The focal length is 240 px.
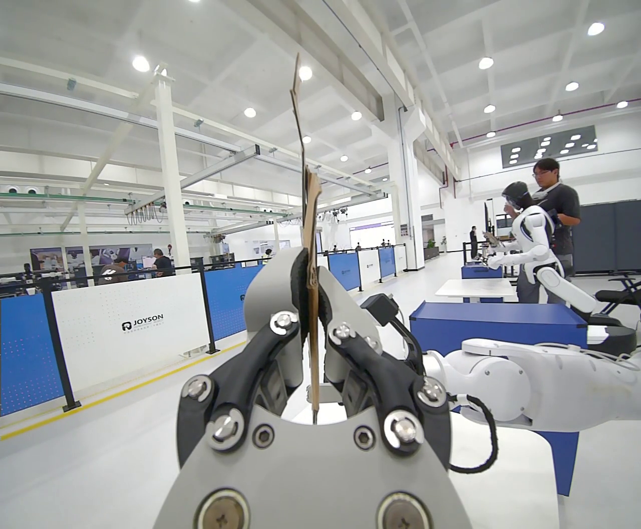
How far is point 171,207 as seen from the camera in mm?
2806

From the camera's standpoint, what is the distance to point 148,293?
8.135 ft

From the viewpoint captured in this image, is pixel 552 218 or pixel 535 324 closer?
pixel 535 324

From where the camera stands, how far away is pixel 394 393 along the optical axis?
68mm

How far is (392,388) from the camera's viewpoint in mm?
69

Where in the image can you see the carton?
[308, 235]

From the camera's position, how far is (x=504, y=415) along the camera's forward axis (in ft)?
0.897

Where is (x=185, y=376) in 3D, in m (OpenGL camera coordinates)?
(-1.289, -1.074, -2.380)

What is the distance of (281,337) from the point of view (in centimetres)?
8.6

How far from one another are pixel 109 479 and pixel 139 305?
1.603 metres

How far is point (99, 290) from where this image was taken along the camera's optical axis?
2.151 m

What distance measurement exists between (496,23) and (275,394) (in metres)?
7.104

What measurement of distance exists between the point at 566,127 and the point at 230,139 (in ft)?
30.793

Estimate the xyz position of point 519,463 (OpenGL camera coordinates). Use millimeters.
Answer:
(429, -397, -446)

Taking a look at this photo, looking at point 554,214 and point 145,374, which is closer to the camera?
point 554,214

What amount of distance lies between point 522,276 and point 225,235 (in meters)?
6.345

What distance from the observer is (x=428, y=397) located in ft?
0.229

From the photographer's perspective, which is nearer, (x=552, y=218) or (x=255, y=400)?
(x=255, y=400)
